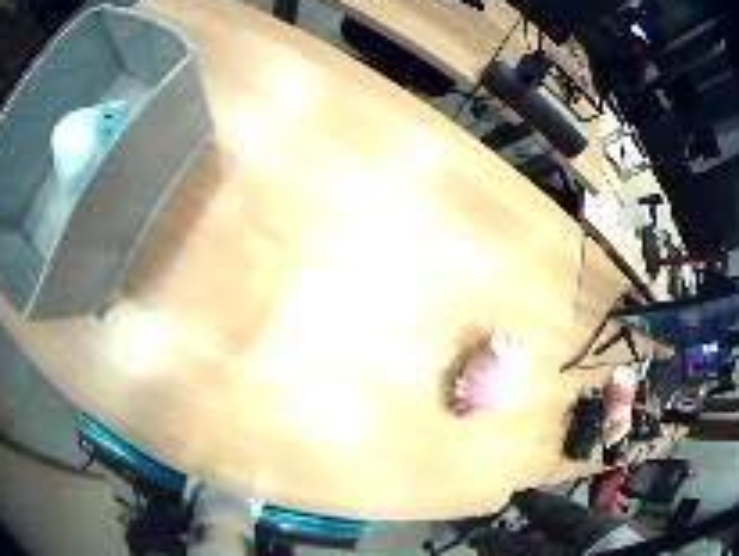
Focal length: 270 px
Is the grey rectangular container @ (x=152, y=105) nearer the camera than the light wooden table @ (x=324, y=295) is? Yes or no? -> yes
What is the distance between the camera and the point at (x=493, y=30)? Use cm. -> Estimated at 44.0cm.
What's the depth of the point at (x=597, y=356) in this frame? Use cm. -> Depth: 68.2cm.
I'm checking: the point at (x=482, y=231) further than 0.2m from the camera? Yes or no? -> yes
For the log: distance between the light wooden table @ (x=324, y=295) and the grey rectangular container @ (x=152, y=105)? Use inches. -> My estimate is 12.4in.
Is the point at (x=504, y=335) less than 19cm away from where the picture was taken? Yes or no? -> no
